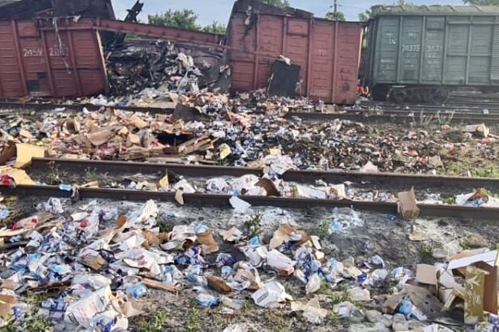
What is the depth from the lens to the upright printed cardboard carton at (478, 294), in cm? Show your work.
Edges: (477, 266), (477, 322)
True span across the line of sight ≈ 39.2 cm
Span in the image = 322 − 266 = 56 px
Focal length ≈ 480 px
Depth = focal length × true span / span in the image = 480 × 39.2 / 56 = 336.0 cm
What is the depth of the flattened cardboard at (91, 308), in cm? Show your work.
Edges: (66, 318), (111, 291)
True span across the line of sight ≈ 35.4 cm
Span in the image = √((111 − 66)² + (318 − 291)²) = 52 px
Depth = focal length × true span / span in the image = 480 × 35.4 / 52 = 326.8 cm
